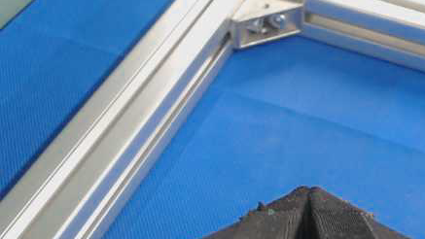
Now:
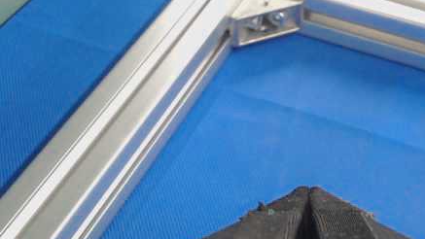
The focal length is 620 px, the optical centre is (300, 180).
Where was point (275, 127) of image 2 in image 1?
[276, 129]
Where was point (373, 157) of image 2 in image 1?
[374, 159]
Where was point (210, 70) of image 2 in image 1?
[211, 72]
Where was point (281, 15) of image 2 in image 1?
[282, 17]
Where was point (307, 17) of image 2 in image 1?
[308, 20]
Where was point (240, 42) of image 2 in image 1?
[241, 44]
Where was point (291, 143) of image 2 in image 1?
[291, 145]
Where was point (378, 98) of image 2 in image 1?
[379, 100]
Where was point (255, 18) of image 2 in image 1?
[256, 21]
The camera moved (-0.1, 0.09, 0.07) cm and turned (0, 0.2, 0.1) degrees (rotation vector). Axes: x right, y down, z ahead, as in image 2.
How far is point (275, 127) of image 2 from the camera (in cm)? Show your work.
In image 1: (276, 129)
Lens distortion: small
Without the rotation = (276, 129) rotated by (0, -0.2, -0.1) degrees = (274, 129)
Disparity in y = 129 - 127 = 2 px, too small to triangulate
Depth ≈ 29.9 cm
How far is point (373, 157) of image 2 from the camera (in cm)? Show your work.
In image 1: (374, 159)
Lens distortion: small
Without the rotation = (374, 159) rotated by (0, -0.2, -0.1) degrees = (372, 159)
Disparity in y = 159 - 157 = 2 px, too small to triangulate
Depth ≈ 29.0 cm
